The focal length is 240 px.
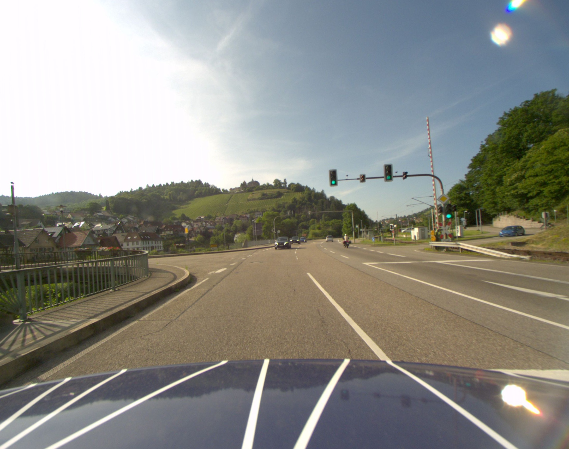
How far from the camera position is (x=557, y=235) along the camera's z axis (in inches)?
925

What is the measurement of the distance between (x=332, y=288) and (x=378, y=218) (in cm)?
4528

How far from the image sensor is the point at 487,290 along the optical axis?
780 cm

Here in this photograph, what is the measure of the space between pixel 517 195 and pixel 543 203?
6.57 meters

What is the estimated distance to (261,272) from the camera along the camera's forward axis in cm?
1124

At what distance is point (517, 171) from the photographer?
5643 cm

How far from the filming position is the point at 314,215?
44.7 meters

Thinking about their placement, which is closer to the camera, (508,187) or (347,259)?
(347,259)

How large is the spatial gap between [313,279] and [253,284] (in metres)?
3.13

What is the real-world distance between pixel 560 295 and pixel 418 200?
119 feet

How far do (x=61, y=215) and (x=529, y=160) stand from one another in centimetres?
8121

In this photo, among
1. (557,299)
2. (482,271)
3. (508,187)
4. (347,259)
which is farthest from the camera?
(508,187)

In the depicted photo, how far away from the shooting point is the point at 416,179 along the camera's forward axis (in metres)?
19.3

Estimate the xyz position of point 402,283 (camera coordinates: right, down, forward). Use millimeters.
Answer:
(4413, 2239, 9175)

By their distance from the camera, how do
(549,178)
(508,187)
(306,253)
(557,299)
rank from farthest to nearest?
1. (508,187)
2. (549,178)
3. (306,253)
4. (557,299)

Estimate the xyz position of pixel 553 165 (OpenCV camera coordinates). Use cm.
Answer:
(5165, -1112, 5096)

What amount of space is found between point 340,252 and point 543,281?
735 inches

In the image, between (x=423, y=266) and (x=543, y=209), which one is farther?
(x=543, y=209)

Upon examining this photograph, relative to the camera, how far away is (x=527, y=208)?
53735 mm

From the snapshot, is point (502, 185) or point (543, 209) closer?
point (543, 209)

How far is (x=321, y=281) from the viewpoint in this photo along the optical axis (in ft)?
32.2

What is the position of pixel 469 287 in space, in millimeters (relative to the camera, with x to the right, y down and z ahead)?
(6056, 2103, 8179)

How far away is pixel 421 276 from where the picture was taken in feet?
34.9
